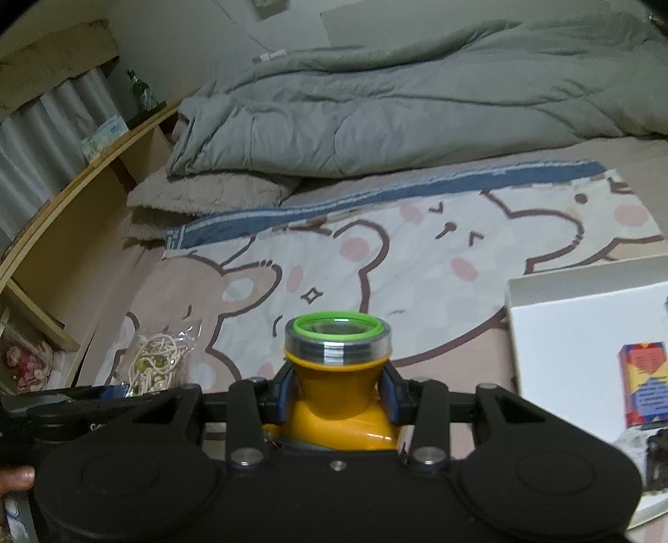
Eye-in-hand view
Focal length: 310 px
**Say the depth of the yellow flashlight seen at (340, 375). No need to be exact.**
Approx. 104 millimetres

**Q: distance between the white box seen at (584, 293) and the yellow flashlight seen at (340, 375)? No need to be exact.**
Approx. 354 millimetres

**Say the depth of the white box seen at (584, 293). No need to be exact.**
Approx. 293 millimetres

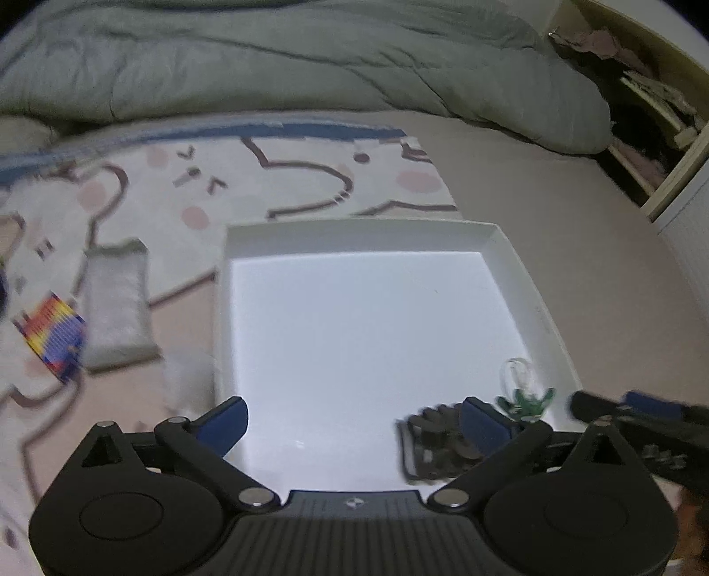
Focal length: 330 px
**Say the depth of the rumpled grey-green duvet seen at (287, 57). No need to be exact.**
Approx. 481 millimetres

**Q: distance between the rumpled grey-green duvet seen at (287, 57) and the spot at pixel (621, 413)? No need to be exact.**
Approx. 720 millimetres

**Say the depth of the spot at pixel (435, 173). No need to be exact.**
Approx. 461 millimetres

